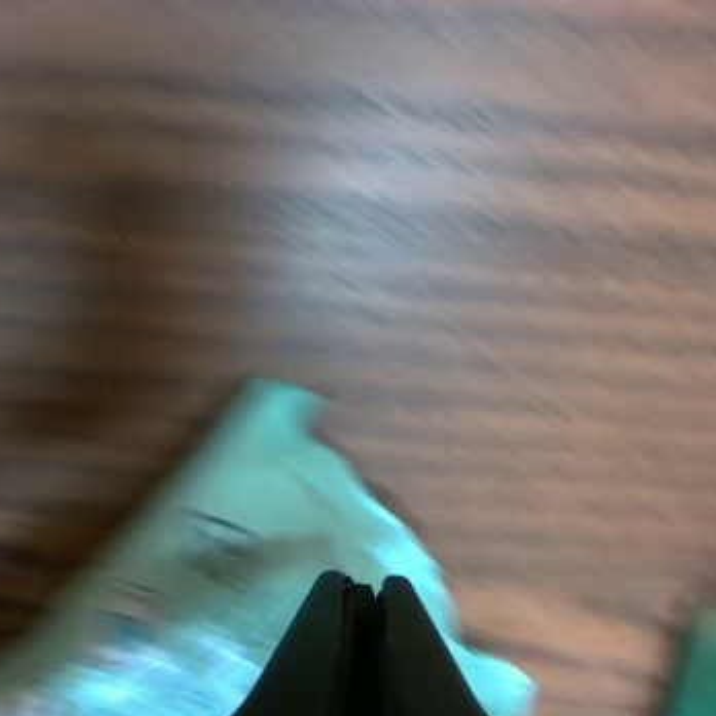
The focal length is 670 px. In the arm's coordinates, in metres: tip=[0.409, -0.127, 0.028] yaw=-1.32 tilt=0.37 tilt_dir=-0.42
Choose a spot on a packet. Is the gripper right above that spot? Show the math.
Packet: pixel (196, 577)
Going straight down, the gripper lands at: (323, 530)
Error right in the picture ≈ -0.024 m
Error up in the picture ≈ -0.007 m
Picture right, in the arm's axes = (cos(yaw), sin(yaw)) = (cos(-1.32), sin(-1.32)) = (0.248, -0.969)
Picture up, in the arm's axes = (-sin(yaw), cos(yaw)) = (0.969, 0.248)
Move = error right × picture right + error up × picture up = -0.024 × (0.248, -0.969) + (-0.007) × (0.969, 0.248) = (-0.013, 0.022) m
Goal = tip + move = (0.409, -0.127) + (-0.013, 0.022) = (0.396, -0.105) m
Length of the move = √((-0.013)² + 0.022²) = 0.026 m
Lined up (within 0.02 m)? 0.026 ≥ 0.02, so no
